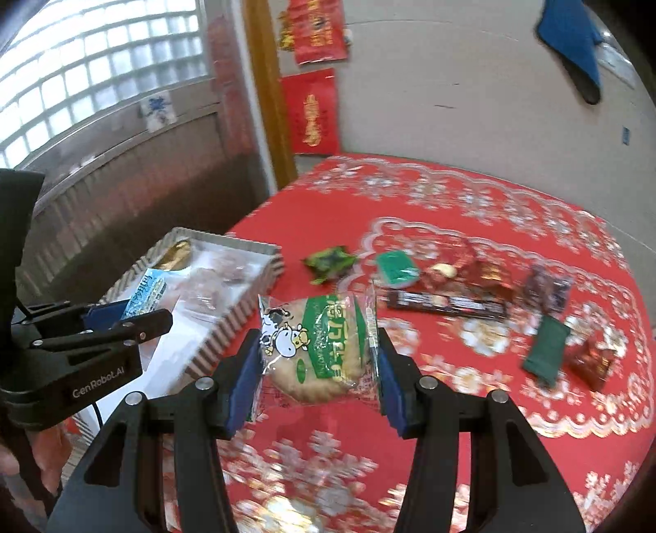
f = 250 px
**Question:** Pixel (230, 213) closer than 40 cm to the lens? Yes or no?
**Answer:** No.

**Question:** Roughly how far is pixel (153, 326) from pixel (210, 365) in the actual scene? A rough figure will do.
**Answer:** ~10 cm.

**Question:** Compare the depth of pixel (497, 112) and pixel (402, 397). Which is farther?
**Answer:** Pixel (497, 112).

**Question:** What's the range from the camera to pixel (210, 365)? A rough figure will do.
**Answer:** ~23 cm.

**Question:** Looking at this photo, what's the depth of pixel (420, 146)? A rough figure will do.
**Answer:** ~56 cm.

